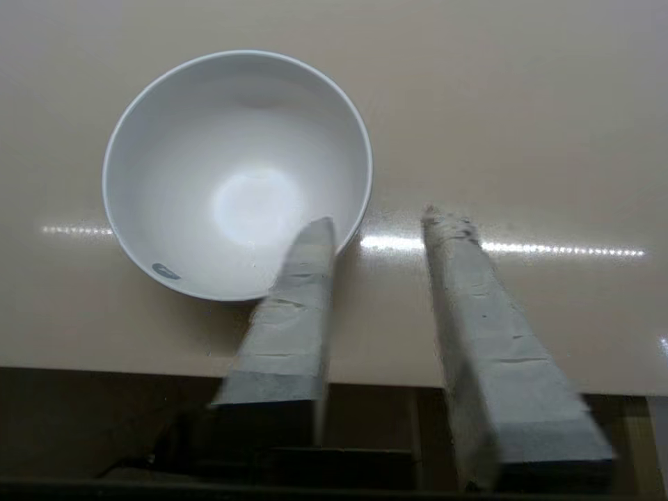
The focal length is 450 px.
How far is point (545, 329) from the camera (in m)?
0.245
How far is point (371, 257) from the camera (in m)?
0.255
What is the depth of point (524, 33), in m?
0.295
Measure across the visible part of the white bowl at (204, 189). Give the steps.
Real span: about 12.0 cm
Endpoints: (119, 239), (352, 104)
Span in pixels = sqrt((352 - 119)^2 + (239 - 104)^2) = 269 px
